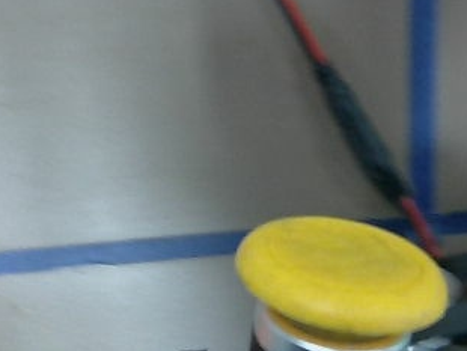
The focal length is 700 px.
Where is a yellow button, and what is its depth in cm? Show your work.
Pixel: (342, 276)
Edges: (237, 262), (446, 292)
Span in the image = sqrt((446 - 237)^2 + (292 - 262)^2) = 211 px
Physical span: about 3.8 cm
Depth = focal length * physical span / span in the image = 700 * 3.8 / 211 = 12.6 cm
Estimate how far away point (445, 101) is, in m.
0.253
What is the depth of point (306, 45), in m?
0.247
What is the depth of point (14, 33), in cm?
24.4
